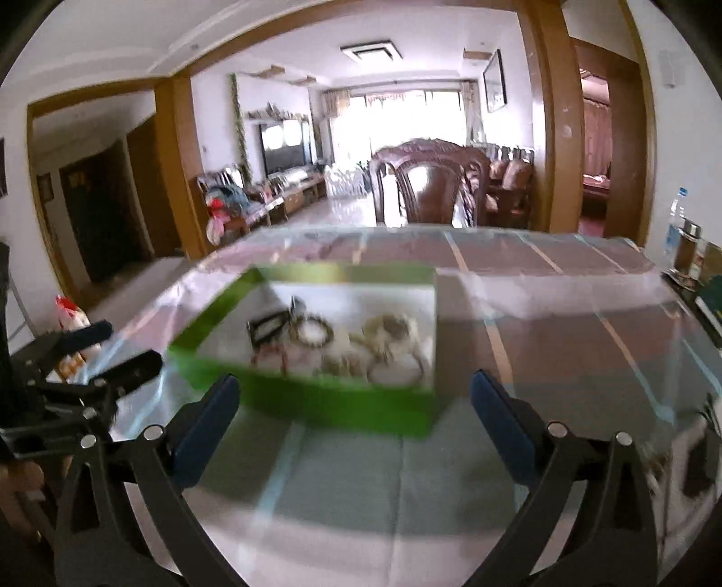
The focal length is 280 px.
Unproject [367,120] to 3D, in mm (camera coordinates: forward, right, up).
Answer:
(5083, 222, 3687)

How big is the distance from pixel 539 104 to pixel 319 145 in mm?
4965

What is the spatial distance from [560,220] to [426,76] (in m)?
4.44

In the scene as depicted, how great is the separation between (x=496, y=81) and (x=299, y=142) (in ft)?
12.15

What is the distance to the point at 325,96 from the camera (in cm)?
499.5

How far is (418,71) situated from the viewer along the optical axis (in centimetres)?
409.9

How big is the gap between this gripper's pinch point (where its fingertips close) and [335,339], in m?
0.22

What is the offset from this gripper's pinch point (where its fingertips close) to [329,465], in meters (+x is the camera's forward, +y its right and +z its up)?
(0.074, -0.024, -0.110)

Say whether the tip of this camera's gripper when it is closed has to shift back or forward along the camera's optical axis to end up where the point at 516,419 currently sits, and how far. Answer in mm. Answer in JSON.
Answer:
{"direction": "back", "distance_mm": 60}

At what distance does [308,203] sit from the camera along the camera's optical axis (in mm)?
4545

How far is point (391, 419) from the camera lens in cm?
20.1

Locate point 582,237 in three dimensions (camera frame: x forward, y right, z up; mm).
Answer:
(555, 609, 152)

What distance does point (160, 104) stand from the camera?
203.3 centimetres

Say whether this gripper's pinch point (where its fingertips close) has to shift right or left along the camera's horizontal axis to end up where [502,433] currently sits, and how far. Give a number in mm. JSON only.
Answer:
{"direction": "right", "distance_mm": 47}

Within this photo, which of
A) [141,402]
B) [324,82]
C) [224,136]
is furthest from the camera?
[324,82]

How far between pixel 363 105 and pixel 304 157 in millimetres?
1756

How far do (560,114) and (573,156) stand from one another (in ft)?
1.07

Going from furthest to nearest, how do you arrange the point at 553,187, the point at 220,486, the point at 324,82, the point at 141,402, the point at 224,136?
the point at 324,82 > the point at 224,136 > the point at 553,187 > the point at 141,402 > the point at 220,486

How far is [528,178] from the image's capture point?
2.00 metres

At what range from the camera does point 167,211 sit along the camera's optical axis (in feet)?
9.74

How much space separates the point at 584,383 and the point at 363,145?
613.5 centimetres

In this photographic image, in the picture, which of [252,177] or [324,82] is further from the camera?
[324,82]

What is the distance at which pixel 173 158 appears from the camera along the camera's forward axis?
2394 mm

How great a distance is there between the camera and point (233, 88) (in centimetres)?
288.3

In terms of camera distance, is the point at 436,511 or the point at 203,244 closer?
the point at 436,511

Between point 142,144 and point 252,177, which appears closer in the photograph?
point 142,144

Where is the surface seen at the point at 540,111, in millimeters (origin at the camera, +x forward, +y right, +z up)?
(1435, 1415, 1406)
